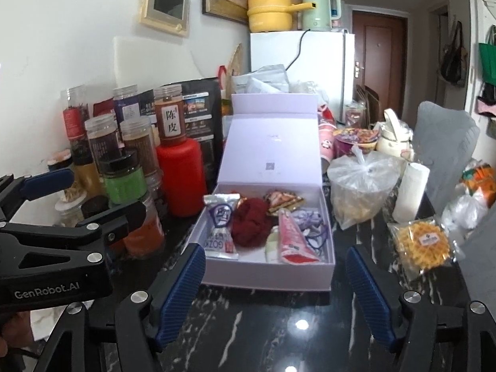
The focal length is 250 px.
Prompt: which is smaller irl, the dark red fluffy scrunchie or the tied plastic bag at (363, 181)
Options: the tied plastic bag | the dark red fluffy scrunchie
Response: the dark red fluffy scrunchie

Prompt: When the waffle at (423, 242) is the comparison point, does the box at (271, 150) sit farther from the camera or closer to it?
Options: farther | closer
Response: farther

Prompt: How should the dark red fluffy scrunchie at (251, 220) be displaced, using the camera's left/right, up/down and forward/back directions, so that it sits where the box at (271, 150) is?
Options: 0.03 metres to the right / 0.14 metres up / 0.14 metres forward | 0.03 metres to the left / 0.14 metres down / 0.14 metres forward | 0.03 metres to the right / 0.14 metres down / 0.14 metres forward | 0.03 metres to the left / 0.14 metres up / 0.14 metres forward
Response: 0.03 metres to the right / 0.14 metres up / 0.14 metres forward

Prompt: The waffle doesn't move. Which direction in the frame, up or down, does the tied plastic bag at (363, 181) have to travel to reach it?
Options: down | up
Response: down

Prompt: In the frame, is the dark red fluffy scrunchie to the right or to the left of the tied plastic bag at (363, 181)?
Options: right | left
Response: left

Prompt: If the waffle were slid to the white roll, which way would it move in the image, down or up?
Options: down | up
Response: up

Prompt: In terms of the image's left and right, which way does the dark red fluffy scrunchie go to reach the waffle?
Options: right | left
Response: right

